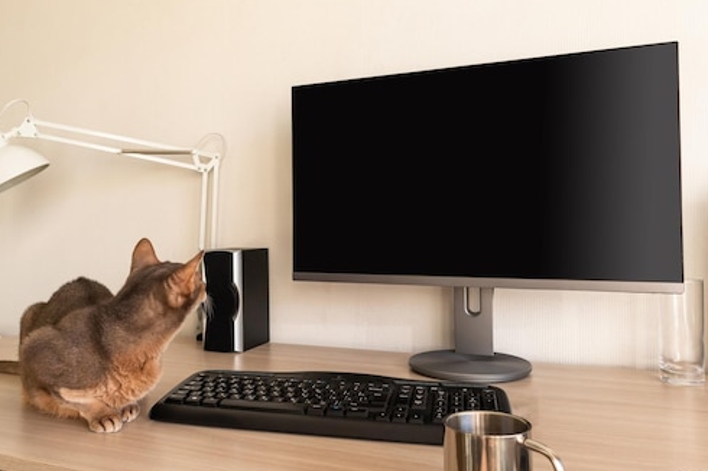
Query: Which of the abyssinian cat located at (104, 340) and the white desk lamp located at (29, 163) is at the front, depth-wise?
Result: The abyssinian cat
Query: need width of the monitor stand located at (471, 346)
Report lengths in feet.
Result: 0.6ft
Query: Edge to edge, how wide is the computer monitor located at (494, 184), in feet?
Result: 1.9ft
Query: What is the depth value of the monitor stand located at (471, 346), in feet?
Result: 4.1ft
